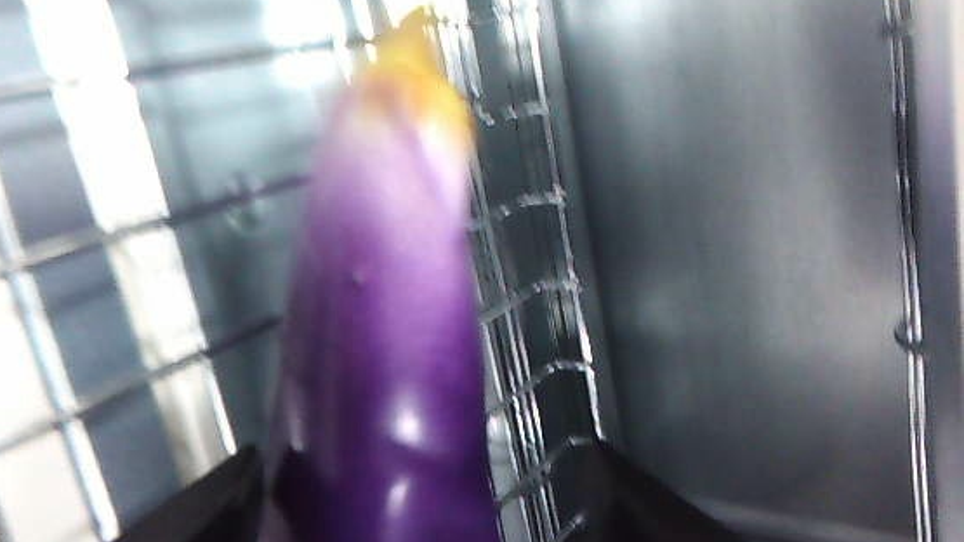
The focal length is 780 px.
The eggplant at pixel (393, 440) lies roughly 0.6 in from the fingertips.
